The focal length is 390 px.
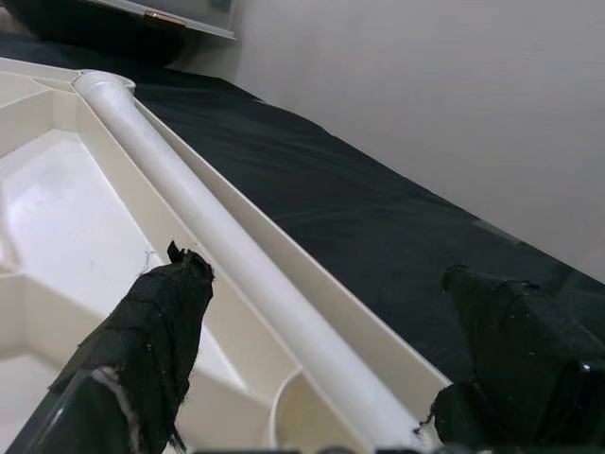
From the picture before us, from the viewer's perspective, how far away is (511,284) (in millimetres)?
81

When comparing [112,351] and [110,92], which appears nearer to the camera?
[112,351]

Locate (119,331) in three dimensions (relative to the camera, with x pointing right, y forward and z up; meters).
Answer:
(-0.032, 0.066, -0.018)

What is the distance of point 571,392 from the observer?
0.204 ft

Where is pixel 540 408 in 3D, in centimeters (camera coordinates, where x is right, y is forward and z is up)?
(4.0, 6.7, -3.1)

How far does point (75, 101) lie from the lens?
0.349 meters

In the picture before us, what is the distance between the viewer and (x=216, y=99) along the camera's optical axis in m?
0.774

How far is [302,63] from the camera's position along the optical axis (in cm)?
79.4

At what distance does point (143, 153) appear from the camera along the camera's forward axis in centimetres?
30.2

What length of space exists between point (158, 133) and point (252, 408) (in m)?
0.267

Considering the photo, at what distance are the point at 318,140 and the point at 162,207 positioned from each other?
1.826 feet

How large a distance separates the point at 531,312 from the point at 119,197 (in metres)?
0.281

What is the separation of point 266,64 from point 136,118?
553mm

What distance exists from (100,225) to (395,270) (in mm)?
248

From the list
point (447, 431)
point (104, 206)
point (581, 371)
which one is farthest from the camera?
point (104, 206)

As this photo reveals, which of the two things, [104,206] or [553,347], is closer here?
[553,347]

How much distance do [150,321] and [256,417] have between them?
0.085 metres

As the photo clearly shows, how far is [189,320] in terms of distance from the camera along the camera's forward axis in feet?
0.285

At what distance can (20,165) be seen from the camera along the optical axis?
0.287 metres

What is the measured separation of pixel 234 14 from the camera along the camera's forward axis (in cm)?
79.7

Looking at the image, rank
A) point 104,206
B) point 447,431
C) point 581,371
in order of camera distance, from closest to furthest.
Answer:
point 581,371, point 447,431, point 104,206

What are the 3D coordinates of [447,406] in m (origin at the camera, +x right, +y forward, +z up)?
(0.032, 0.088, -0.040)

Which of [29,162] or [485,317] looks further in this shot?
[29,162]
